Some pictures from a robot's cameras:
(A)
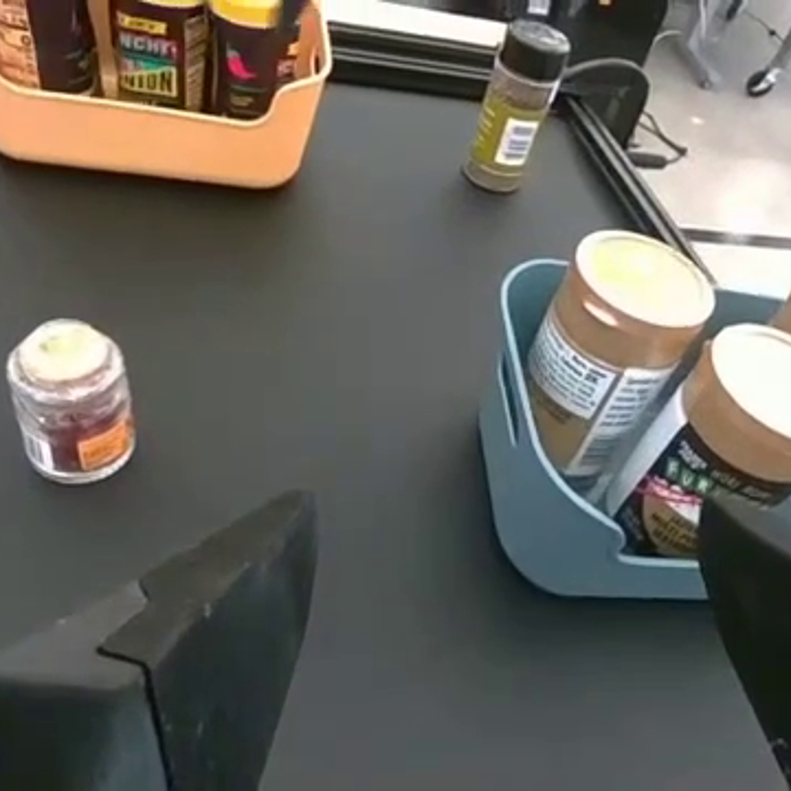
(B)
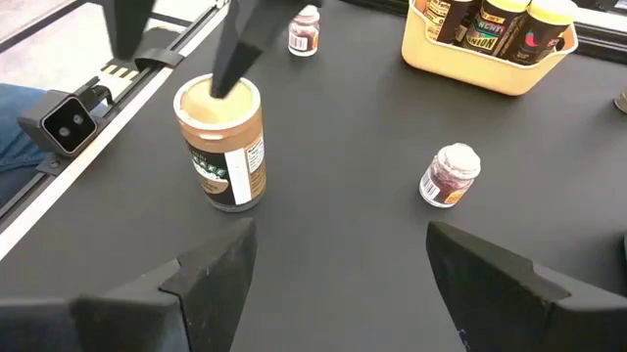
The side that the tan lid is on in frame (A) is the right.
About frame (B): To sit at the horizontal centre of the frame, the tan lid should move right.
